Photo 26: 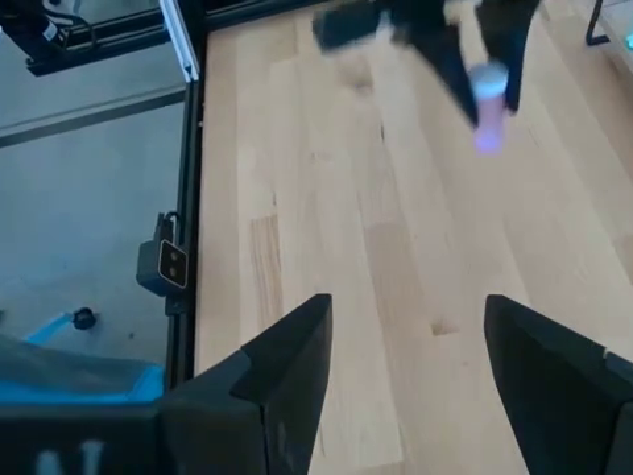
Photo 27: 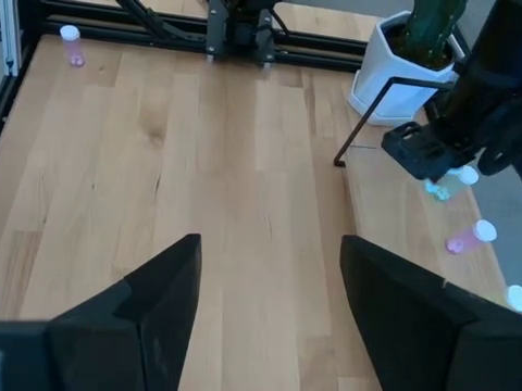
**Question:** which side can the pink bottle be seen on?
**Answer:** right

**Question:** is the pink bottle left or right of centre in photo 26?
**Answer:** right

